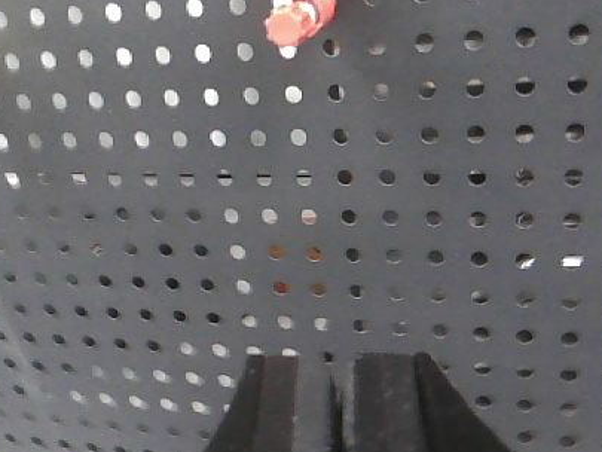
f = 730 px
How far is pixel [486, 284] from me, looking through this camera?
(A) 0.602 meters (B) 0.128 meters (C) 0.278 meters (D) 0.059 meters
Answer: C
From this vantage point, how far off is pixel [578, 162]?
(A) 0.517 meters (B) 1.087 meters (C) 0.246 meters
Answer: C
Along the viewing direction, how far away is pixel [492, 283]?
(A) 0.174 meters (B) 0.277 meters
Answer: B
